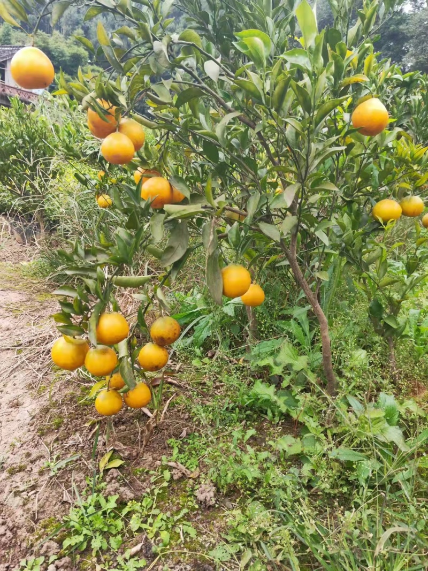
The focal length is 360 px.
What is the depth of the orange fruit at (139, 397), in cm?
105.8
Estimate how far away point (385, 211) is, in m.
1.248
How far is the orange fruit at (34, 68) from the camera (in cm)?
80.7
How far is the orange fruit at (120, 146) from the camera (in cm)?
79.2
